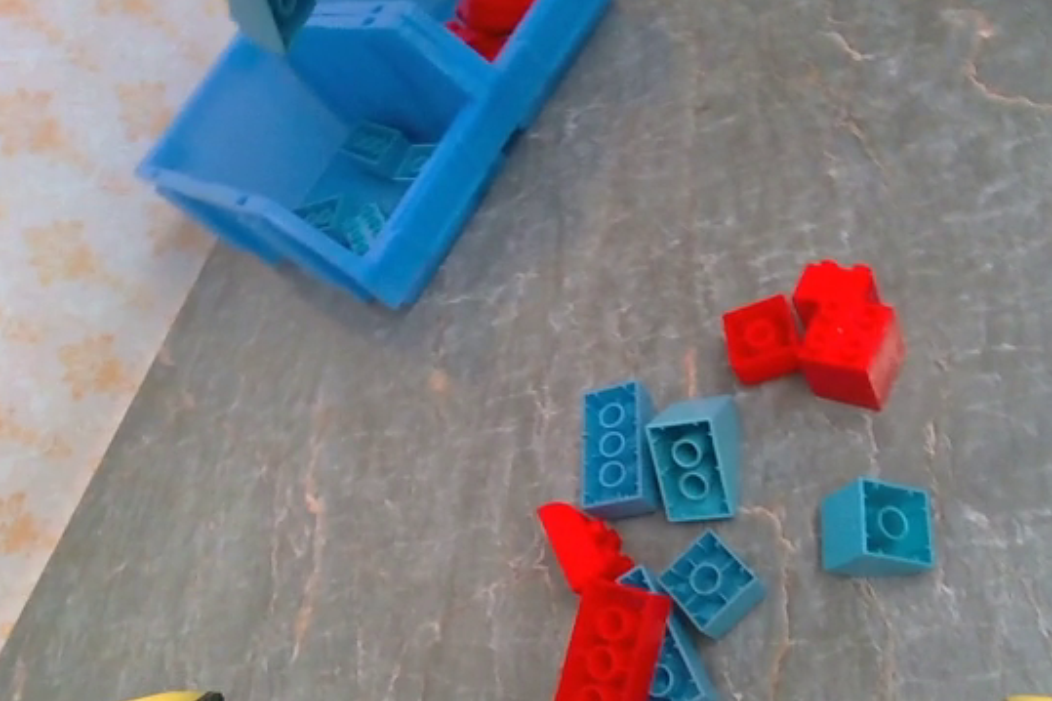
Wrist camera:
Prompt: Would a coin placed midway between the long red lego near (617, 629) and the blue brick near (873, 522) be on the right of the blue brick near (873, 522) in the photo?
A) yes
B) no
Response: B)

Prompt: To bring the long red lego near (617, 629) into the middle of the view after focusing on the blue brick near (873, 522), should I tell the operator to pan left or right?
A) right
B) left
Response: B)

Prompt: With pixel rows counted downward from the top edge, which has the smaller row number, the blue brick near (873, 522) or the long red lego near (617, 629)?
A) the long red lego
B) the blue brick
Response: B)

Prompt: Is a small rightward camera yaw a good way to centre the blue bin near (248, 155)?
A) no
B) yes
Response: A)

